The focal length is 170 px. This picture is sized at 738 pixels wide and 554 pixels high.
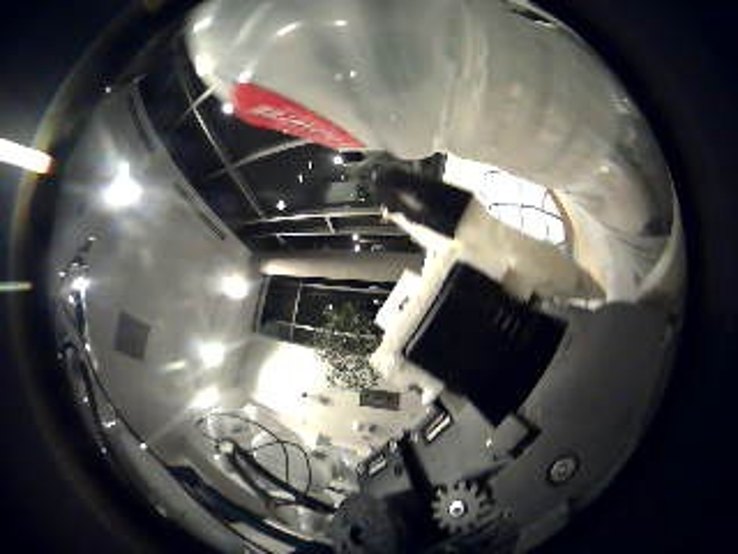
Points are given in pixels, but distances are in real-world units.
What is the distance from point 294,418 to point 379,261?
10.080ft

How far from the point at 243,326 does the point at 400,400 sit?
3.327 meters

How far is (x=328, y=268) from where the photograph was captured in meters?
2.847

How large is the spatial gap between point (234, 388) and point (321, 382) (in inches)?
74.59

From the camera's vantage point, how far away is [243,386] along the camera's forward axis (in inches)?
100.75

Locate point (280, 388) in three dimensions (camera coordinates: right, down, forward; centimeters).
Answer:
(-155.6, 209.6, 259.2)

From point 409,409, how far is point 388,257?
8.285 feet

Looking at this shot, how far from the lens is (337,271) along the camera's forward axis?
9.303 ft

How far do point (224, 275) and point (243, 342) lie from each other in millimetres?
1463

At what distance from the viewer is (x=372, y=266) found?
2709mm

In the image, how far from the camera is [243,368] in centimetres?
277.2

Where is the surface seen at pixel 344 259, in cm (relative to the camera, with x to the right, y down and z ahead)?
(-35.3, -19.9, 278.7)

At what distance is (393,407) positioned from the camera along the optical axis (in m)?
2.426

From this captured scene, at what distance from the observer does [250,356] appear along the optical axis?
292.6cm

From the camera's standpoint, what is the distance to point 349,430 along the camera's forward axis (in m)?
2.250

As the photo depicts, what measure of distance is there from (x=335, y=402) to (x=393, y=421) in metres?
1.001

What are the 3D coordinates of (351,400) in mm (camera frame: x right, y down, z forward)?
(-253, 2127, 2513)

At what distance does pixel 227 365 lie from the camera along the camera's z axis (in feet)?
8.270
